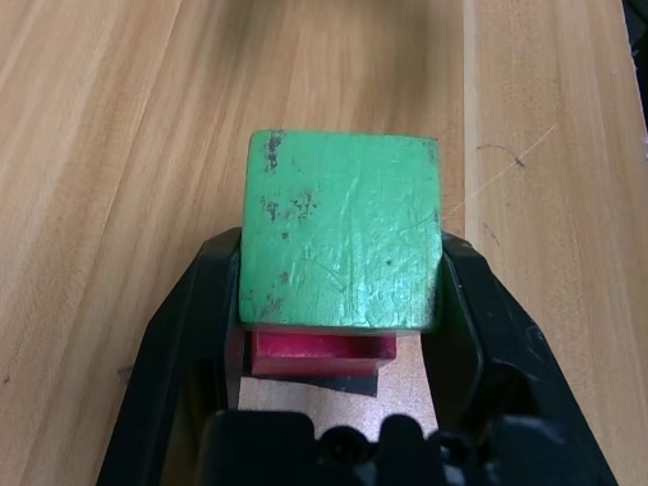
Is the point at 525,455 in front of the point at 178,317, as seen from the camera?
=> Yes.
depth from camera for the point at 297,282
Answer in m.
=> 0.094 m, roughly.
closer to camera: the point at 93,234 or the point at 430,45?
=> I'd say the point at 93,234.
